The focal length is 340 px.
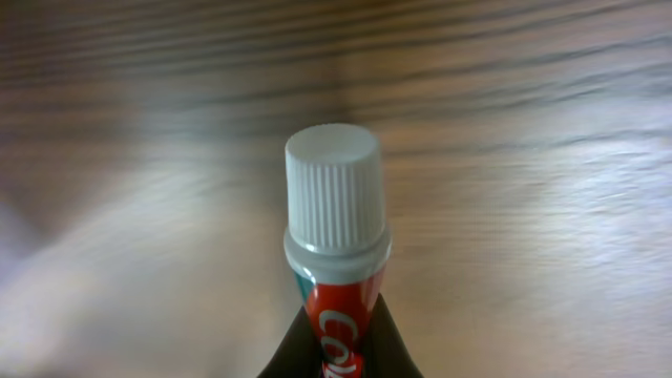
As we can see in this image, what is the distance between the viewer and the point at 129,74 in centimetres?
8.7

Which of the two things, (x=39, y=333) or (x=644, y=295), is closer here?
(x=644, y=295)

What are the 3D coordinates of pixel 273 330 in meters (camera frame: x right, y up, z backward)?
(-0.027, -0.064, -0.153)

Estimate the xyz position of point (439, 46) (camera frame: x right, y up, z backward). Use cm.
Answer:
(2.1, 2.7, -6.6)

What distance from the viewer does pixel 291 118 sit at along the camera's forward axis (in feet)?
0.28

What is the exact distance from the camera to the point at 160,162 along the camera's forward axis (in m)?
0.10

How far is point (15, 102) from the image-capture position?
0.10 m

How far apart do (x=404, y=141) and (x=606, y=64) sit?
0.129 ft

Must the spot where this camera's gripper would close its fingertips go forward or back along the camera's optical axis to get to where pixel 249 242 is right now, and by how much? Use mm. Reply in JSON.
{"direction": "forward", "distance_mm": 23}

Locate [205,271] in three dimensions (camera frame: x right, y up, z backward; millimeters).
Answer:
(-51, -34, -137)

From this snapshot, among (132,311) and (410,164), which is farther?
(132,311)

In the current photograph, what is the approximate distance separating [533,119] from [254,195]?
2.96 inches

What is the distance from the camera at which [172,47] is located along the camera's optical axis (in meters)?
0.08

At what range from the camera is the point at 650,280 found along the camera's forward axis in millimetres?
87

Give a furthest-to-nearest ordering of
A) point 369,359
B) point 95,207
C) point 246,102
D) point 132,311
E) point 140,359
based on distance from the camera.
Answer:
1. point 140,359
2. point 132,311
3. point 95,207
4. point 246,102
5. point 369,359

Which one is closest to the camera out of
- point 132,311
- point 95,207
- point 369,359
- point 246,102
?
point 369,359

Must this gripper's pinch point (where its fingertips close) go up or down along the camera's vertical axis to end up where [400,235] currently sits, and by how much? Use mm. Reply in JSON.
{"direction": "up", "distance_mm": 21}

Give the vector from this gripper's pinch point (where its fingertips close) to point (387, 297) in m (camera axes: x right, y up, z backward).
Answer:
(0.019, -0.003, -0.023)

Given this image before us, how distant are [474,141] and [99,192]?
12.6 centimetres

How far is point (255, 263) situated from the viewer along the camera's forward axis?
0.408ft

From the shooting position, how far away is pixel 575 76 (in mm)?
63

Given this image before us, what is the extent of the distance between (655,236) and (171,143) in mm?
126

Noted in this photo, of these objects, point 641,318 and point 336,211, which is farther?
point 641,318

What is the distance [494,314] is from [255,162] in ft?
0.29

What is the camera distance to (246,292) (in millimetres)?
139

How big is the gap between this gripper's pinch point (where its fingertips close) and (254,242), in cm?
3.8

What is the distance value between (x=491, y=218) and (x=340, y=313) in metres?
0.05
